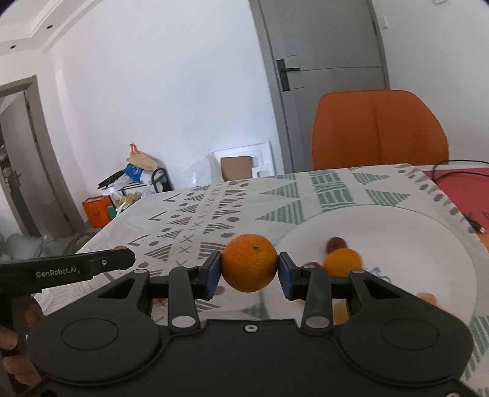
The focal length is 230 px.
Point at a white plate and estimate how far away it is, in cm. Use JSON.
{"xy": [397, 226], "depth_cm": 22.4}
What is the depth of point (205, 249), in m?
0.31
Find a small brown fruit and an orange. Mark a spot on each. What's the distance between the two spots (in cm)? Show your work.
Small brown fruit: pixel (336, 243), depth: about 23.1 cm
Orange: pixel (249, 263), depth: about 12.2 cm
Offset across the image: about 9.3 cm
Depth offset = 23.1 - 12.2 = 10.9 cm
Straight-line distance = sqrt(offset across the image^2 + depth offset^2) = sqrt(9.3^2 + 10.9^2) = 14.3 cm
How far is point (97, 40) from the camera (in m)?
1.39
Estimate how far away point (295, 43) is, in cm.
128.9
